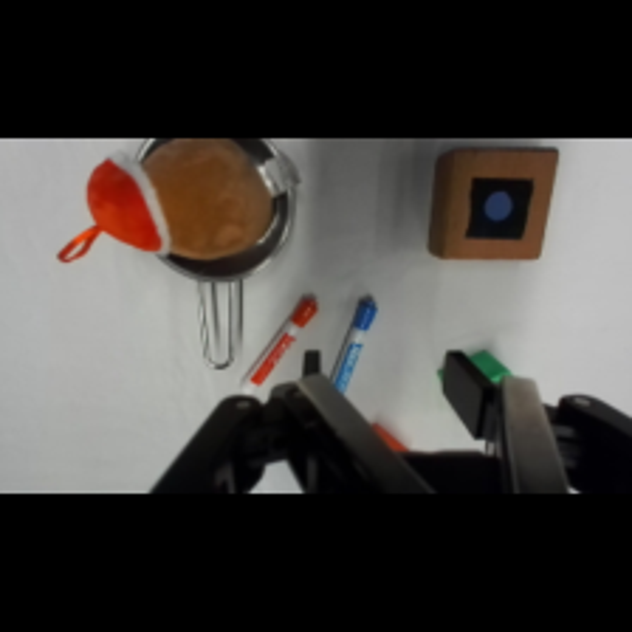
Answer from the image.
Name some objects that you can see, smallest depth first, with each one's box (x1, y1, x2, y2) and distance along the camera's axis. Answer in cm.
- red santa hat: [59, 152, 169, 262], 23.5 cm
- brown plush toy: [59, 138, 274, 262], 24.0 cm
- metal pot: [138, 138, 299, 370], 25.9 cm
- wooden box: [429, 150, 559, 260], 28.4 cm
- blue marker: [333, 299, 378, 395], 33.5 cm
- red marker: [243, 299, 319, 395], 33.7 cm
- green block: [468, 353, 511, 384], 34.2 cm
- orange object: [372, 423, 409, 454], 38.3 cm

